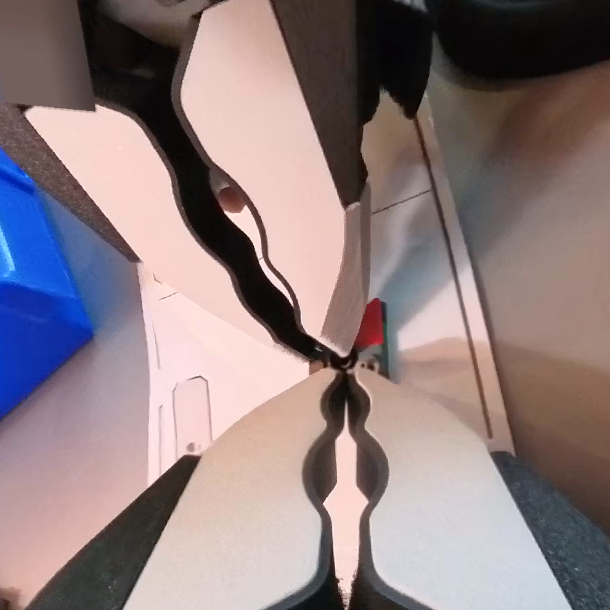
Query: How far back from the lens is the spot at pixel (447,28) in millimeters?
Result: 181 millimeters
Query: what is distance between the spot at pixel (476,233) and the spot at pixel (447,28)
Report lengths in millimeters.
Result: 69 millimeters
Query: Quick one: depth of the spot at pixel (490,342) in millimeters?
Result: 148 millimeters
Query: Is the spot at pixel (500,588) less than 31 millimeters out from the lens?
Result: no
Query: The spot at pixel (476,233) and the spot at pixel (161,330): which of them is farther from the lens?
Result: the spot at pixel (161,330)
Query: What's the depth to the spot at pixel (113,328) in millimeters?
Result: 228 millimeters
Query: What's the depth of the spot at pixel (286,427) in this frame in millimeters?
Result: 100 millimeters
